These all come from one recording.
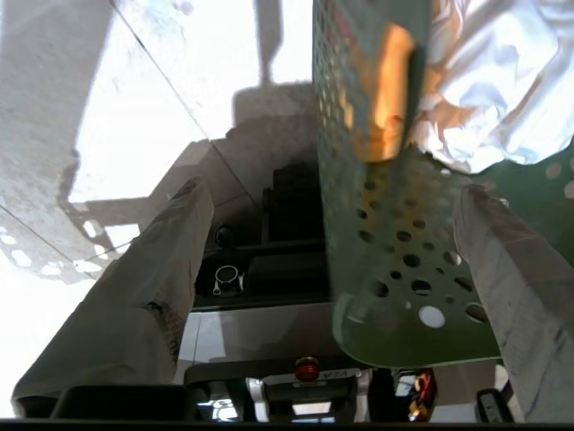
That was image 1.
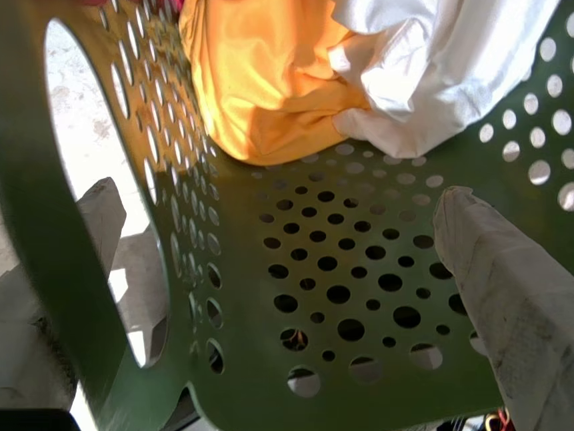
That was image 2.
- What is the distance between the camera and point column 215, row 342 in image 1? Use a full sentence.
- The distance from the camera to point column 215, row 342 in image 1 is 394 millimetres.
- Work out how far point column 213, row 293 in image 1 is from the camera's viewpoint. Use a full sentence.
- Measured from the camera, point column 213, row 293 in image 1 is 393 millimetres away.
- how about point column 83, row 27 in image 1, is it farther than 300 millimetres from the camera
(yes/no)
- Yes.
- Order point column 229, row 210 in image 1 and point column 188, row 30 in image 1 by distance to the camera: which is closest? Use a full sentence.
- Comparing point column 229, row 210 in image 1 with point column 188, row 30 in image 1, the nearer to the camera is point column 188, row 30 in image 1.
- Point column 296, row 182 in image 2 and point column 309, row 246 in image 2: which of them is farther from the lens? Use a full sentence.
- For point column 296, row 182 in image 2 versus point column 309, row 246 in image 2, the deeper object is point column 296, row 182 in image 2.
